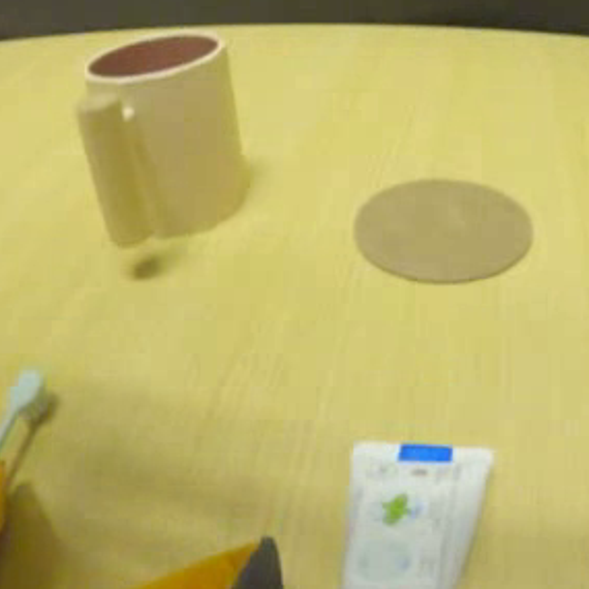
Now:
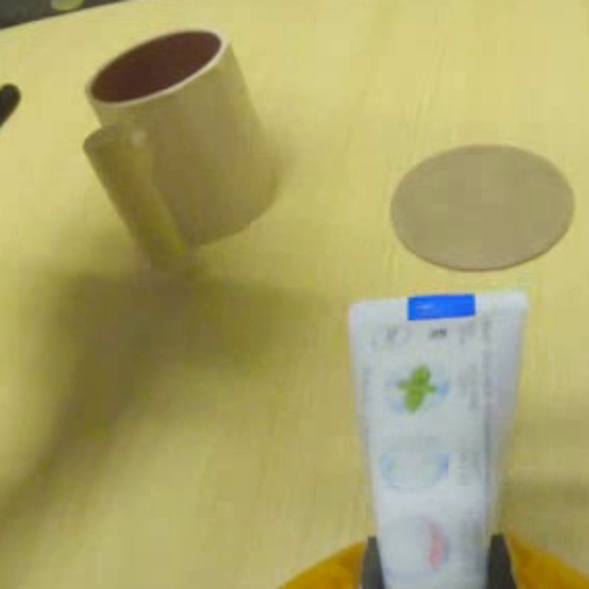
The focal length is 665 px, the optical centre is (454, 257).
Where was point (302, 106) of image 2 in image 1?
[278, 132]
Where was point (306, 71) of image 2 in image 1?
[285, 105]
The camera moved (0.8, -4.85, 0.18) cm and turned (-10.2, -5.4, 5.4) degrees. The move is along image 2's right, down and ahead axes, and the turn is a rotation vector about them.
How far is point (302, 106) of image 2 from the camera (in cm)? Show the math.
Same point in image 1: (278, 132)
Lens distortion: too large to triangulate
Estimated depth ≈ 40.9 cm
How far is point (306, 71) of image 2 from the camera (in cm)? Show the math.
Same point in image 1: (285, 105)
Lens distortion: too large to triangulate
Estimated depth ≈ 43.8 cm
